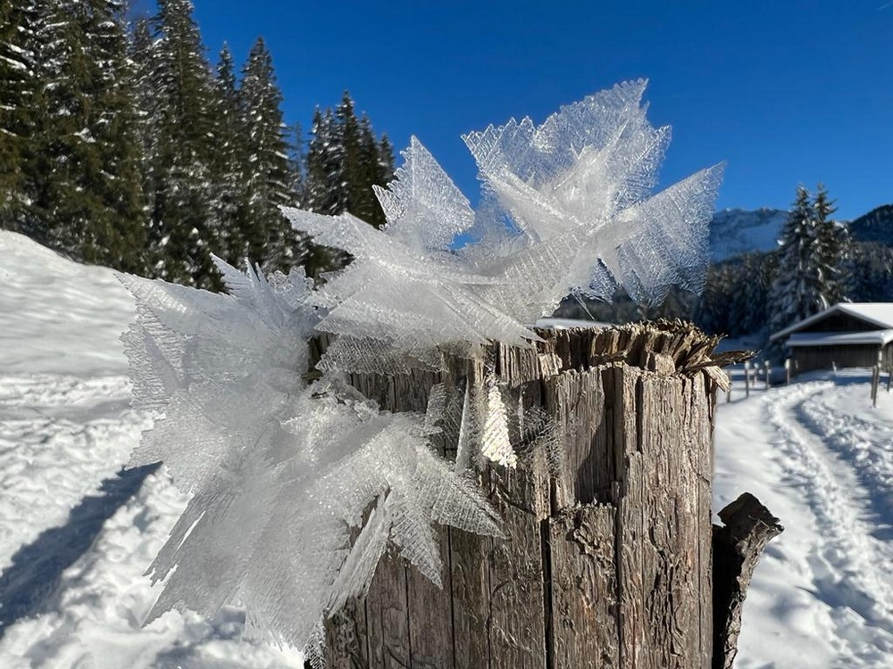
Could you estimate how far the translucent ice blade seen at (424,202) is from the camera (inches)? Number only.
10.0
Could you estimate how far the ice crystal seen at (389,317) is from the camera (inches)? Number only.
9.6
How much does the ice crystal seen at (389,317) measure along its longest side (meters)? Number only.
0.243
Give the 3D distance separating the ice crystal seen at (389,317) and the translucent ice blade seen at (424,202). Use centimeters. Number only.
4.5
